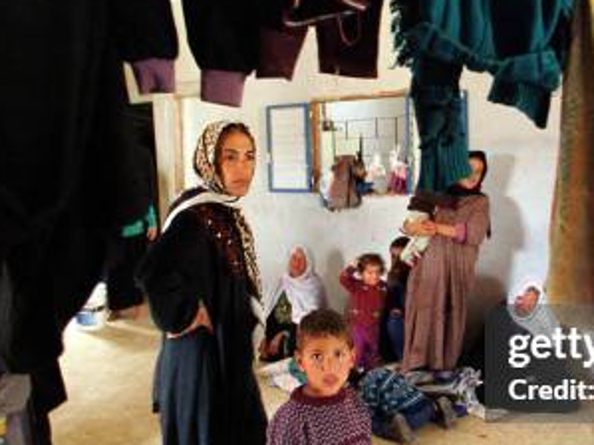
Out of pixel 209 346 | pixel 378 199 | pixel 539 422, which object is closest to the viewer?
pixel 209 346

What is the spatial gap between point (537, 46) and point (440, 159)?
247 millimetres

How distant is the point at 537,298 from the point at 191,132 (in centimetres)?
322

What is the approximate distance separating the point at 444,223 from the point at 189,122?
278cm

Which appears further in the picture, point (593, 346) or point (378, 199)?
point (378, 199)

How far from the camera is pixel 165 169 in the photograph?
18.5 ft

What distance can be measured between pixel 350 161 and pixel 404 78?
2.23 ft

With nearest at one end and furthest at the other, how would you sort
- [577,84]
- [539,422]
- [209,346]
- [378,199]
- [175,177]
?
[577,84] → [209,346] → [539,422] → [378,199] → [175,177]

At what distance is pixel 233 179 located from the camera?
1.92 metres

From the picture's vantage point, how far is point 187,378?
186 cm

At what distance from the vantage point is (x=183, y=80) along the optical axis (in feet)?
16.7

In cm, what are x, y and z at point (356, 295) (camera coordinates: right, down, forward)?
(39, 46, 401)

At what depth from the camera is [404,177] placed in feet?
13.5

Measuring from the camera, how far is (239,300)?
75.0 inches

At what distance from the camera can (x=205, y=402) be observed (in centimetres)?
185

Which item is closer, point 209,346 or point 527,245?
point 209,346

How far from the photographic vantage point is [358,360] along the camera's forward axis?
3.93m

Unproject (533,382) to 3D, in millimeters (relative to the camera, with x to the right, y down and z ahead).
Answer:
(1361, 920, 3486)

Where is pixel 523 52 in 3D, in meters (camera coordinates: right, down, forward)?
(0.38, -0.29, 1.04)

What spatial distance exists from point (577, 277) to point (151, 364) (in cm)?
386

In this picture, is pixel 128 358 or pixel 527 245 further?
pixel 128 358

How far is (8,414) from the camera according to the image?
205 centimetres

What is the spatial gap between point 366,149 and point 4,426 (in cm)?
286
